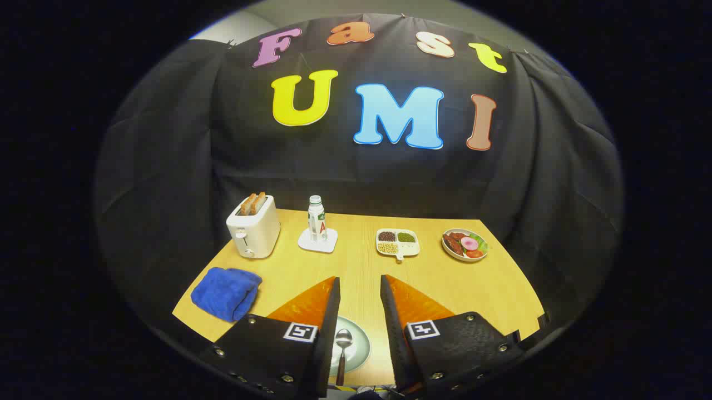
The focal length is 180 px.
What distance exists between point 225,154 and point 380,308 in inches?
32.25

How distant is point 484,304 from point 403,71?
81.5 cm

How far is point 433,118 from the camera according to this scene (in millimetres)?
502

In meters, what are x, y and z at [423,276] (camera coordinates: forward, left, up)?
(0.407, -0.161, -0.219)

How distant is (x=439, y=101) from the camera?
46.9cm

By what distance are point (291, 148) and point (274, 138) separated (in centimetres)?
8.4

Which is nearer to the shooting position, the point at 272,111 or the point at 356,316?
the point at 356,316

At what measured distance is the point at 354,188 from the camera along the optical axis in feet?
2.10

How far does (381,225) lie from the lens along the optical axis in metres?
0.63

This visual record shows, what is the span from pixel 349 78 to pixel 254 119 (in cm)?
37.8

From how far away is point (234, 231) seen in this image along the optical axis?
1.199 ft

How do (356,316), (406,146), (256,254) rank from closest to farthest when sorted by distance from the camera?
(356,316)
(256,254)
(406,146)

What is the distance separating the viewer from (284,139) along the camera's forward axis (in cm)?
55.0

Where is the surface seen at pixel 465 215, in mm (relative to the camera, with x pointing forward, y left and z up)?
(689, -459, -65)

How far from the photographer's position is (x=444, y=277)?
0.40 m

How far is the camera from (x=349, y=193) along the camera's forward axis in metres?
0.65

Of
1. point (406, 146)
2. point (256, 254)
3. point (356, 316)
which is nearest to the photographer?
point (356, 316)

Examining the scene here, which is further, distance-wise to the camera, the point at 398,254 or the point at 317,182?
the point at 317,182

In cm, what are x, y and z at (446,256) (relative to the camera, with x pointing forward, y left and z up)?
(47.8, -26.1, -18.7)

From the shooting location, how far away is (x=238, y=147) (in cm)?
55.2

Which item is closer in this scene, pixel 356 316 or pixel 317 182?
pixel 356 316

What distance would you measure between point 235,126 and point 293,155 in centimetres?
30.3

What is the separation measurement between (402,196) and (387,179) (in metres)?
0.10
